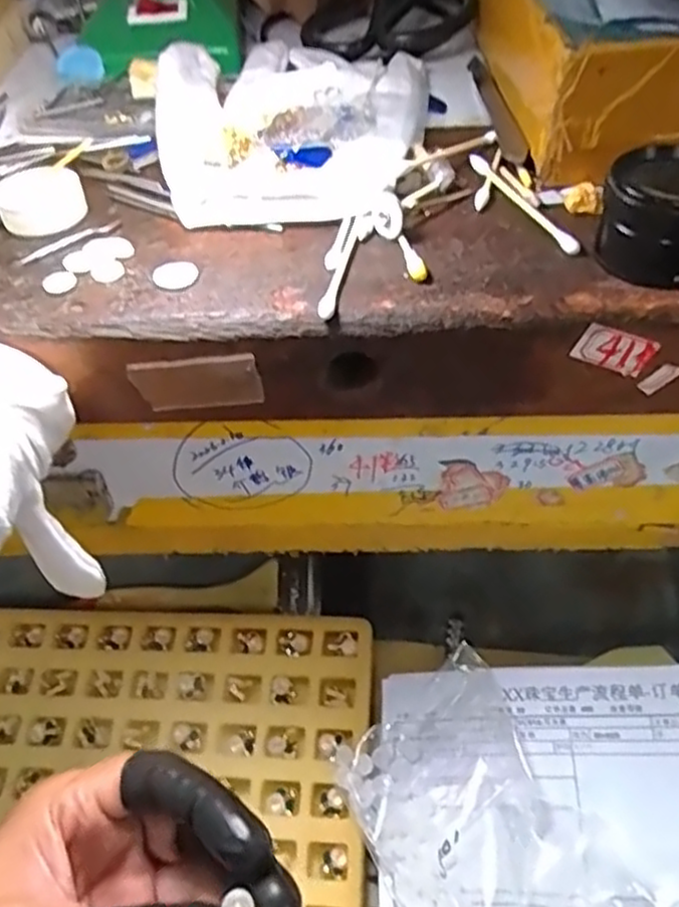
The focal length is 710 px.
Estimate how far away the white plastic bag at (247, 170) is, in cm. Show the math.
Endpoints: (155, 127), (424, 127)
Physical size ≈ 11.8 cm
Size in the image = 424 - 155 = 269 px
Distance = focal length · physical size / size in the image = 710 · 11.8 / 269 = 31.1 cm
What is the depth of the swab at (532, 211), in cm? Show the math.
Endpoints: (469, 155), (579, 254)
Physical size ≈ 5.5 cm
Size in the image = √((579 - 469)² + (254 - 155)²) = 148 px
Distance = focal length · physical size / size in the image = 710 · 5.5 / 148 = 26.4 cm
